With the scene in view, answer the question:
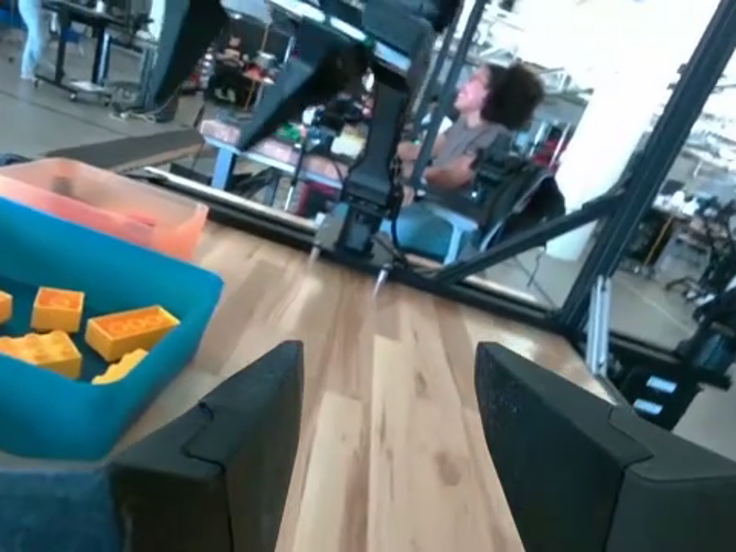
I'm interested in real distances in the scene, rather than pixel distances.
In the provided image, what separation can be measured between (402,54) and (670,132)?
53.7 cm

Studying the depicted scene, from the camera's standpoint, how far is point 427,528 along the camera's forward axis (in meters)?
0.324

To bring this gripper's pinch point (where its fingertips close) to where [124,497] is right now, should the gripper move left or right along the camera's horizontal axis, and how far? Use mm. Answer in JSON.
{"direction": "left", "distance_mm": 25}

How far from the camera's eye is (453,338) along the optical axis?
633mm

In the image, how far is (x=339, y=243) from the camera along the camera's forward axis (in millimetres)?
759

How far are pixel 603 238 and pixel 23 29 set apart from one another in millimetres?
4705

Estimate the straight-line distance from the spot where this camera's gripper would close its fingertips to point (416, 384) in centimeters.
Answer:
39.8

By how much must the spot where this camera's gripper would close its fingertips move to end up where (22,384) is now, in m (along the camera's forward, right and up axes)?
(0.133, -0.181, -0.034)

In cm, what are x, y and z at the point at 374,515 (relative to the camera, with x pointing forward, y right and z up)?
(31.9, 0.4, -15.5)

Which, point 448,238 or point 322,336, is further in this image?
point 448,238

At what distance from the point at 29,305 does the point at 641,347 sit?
32.89 inches

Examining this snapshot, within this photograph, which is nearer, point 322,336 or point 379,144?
point 322,336

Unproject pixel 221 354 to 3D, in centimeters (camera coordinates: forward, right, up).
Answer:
(42.7, -12.7, -6.9)

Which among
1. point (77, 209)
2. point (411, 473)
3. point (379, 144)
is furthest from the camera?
point (379, 144)

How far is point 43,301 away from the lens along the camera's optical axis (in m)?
0.366

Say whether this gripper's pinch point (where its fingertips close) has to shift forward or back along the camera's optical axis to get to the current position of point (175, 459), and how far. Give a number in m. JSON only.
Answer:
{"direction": "back", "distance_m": 0.051}

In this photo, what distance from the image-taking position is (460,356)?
0.591m

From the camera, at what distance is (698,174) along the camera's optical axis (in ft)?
11.259

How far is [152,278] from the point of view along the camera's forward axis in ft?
1.365

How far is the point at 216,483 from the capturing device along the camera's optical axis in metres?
0.056

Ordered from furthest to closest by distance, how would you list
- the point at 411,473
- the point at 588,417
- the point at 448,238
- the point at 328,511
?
the point at 448,238 → the point at 411,473 → the point at 328,511 → the point at 588,417

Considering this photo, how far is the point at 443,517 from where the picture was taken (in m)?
0.339

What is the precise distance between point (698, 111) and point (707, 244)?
10.200 ft

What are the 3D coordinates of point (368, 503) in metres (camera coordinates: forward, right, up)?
(0.327, 0.000, -0.151)

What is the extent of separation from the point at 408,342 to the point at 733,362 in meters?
0.583

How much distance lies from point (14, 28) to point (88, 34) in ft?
2.930

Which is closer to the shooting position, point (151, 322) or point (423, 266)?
point (151, 322)
